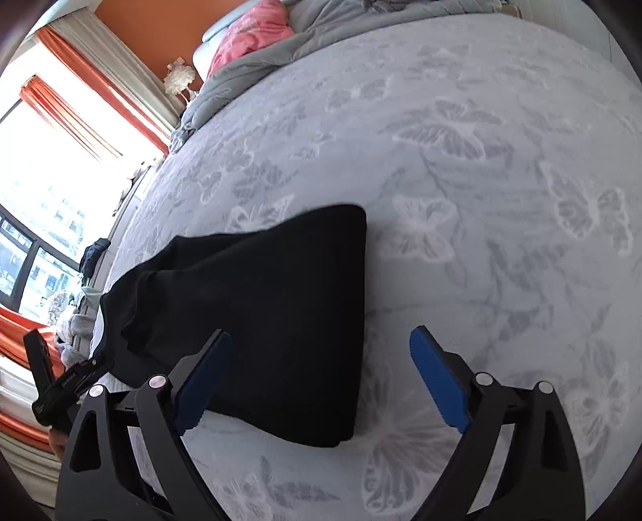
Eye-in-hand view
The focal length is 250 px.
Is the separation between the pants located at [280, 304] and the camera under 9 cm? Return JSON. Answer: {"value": false}
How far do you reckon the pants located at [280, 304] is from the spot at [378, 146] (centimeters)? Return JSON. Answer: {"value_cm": 20.3}
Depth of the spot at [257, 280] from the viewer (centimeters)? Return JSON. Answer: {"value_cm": 20.7}
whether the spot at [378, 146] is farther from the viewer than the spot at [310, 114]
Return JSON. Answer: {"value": false}
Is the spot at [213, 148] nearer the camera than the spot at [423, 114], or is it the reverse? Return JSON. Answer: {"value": "spot at [423, 114]"}
